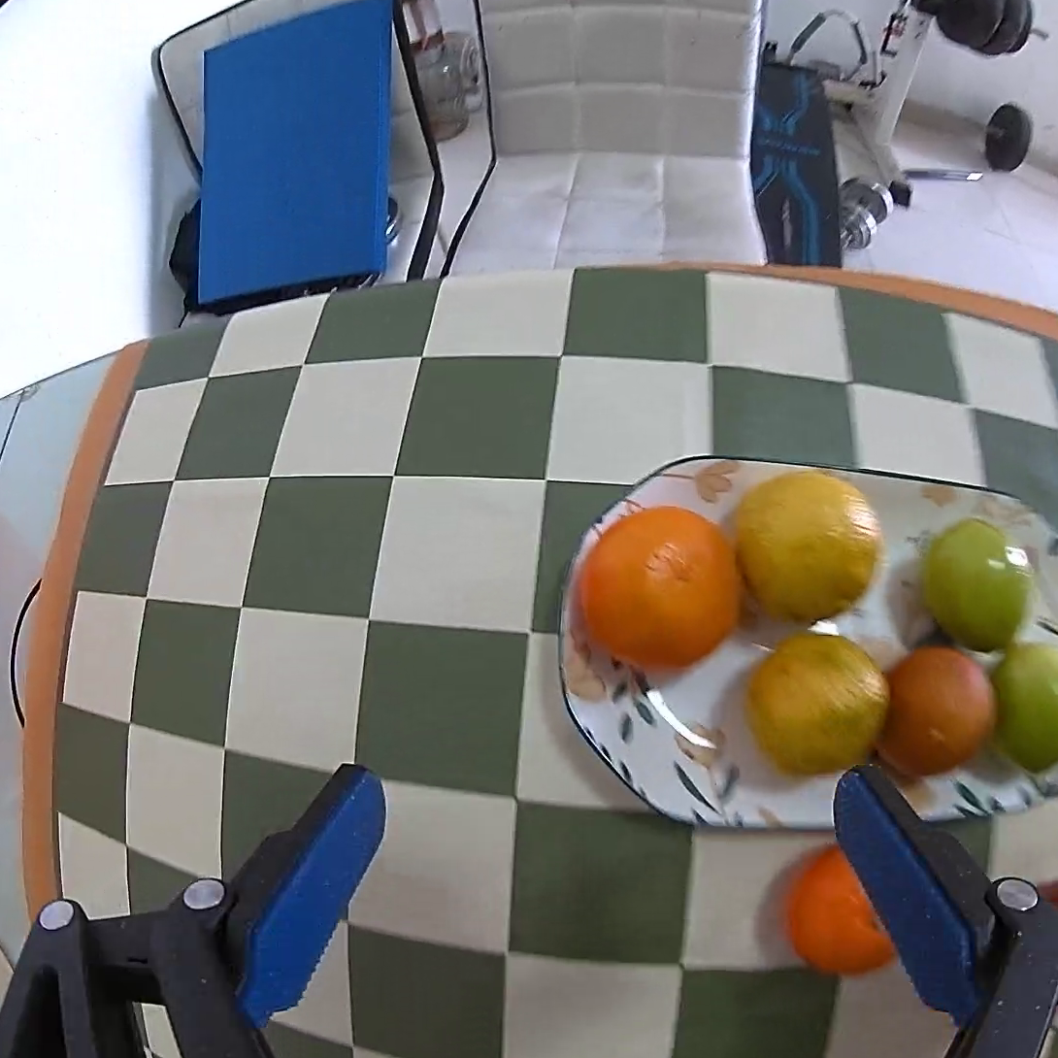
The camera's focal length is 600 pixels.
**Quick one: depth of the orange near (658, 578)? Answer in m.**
about 0.210 m

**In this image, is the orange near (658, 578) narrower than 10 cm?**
yes

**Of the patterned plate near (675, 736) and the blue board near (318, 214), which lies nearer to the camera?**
the patterned plate

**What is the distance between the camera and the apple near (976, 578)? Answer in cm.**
about 21.7 cm

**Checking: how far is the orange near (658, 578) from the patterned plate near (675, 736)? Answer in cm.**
about 7.6 cm

